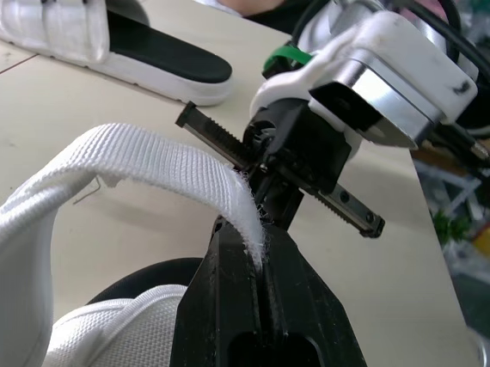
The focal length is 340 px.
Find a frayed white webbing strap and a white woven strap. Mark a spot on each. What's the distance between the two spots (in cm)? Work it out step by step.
Frayed white webbing strap: pixel (9, 344), depth ≈ 7.9 cm
White woven strap: pixel (64, 29), depth ≈ 30.1 cm
Offset in the image plane ≈ 21.0 cm
Depth offset = 30.1 - 7.9 = 22.2 cm
Distance = sqrt(offset in the image plane^2 + depth offset^2) = sqrt(21.0^2 + 22.2^2) = 30.6 cm
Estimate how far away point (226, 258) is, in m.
0.070
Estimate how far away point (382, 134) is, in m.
0.134
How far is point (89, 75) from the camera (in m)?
0.314
